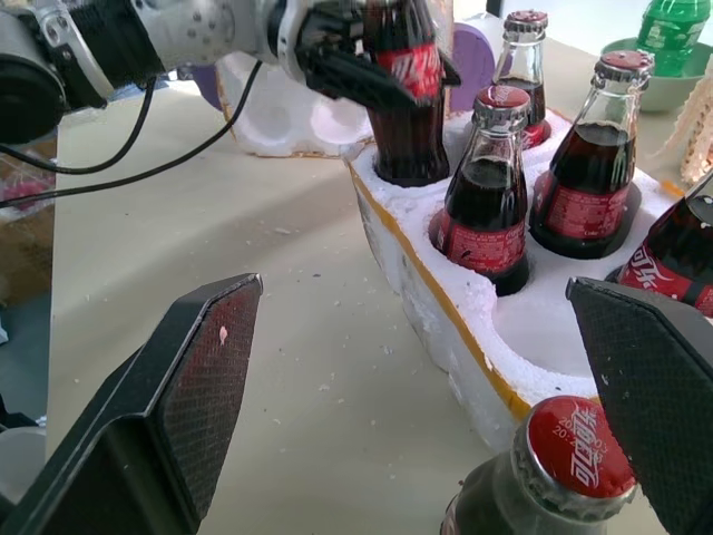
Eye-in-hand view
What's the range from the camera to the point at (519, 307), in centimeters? About 27.5 cm from the camera.
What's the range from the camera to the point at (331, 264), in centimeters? About 40.5 cm from the camera.
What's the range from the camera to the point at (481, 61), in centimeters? About 48.4 cm from the camera.
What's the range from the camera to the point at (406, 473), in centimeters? About 27.2 cm from the camera.
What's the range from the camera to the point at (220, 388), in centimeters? About 7.5 cm from the camera.
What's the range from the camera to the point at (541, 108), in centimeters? About 34.2 cm from the camera.
